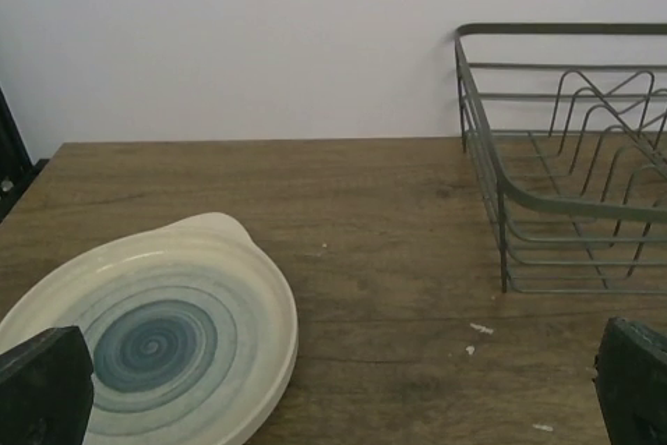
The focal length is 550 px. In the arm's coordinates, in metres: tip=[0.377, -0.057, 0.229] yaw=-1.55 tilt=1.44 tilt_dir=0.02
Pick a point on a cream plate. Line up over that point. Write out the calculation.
Cream plate: pixel (184, 313)
Where the gripper would land: below the picture
Error right in the picture ~ -0.106 m
Error up in the picture ~ 0.190 m
Picture right, in the arm's axes = (cos(yaw), sin(yaw)) = (cos(-1.55), sin(-1.55)) = (0.021, -1.000)
Picture up, in the arm's axes = (-sin(yaw), cos(yaw)) = (1.000, 0.021)
Move = error right * picture right + error up * picture up = -0.106 * (0.021, -1.000) + 0.190 * (1.000, 0.021) = (0.188, 0.110) m
Target = tip + move = (0.377, -0.057) + (0.188, 0.110) = (0.565, 0.053) m
Length of the move = sqrt(0.188**2 + 0.110**2) = 0.218 m
Lined up before moving (within 0.02 m)? 0.218 >= 0.02, so no
